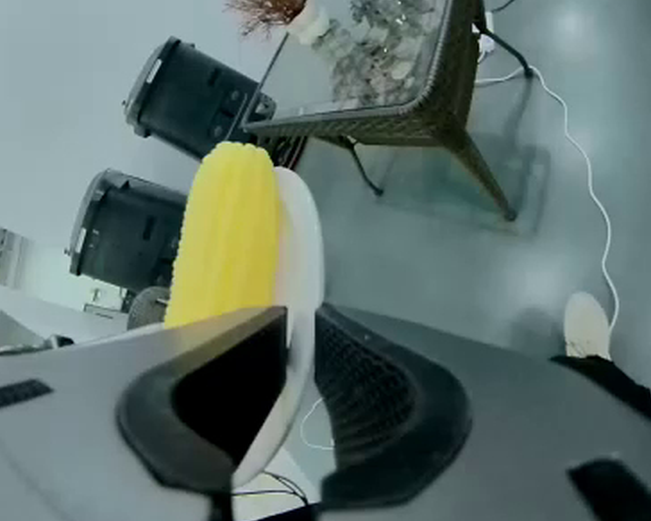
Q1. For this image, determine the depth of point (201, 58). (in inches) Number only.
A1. 42.3

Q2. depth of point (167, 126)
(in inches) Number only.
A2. 45.5

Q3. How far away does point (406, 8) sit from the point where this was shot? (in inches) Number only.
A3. 12.9

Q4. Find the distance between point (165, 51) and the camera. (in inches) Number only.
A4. 37.3

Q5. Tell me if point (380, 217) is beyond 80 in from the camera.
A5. no

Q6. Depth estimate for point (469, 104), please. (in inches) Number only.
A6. 22.5

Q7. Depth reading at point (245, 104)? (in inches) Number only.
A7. 51.5

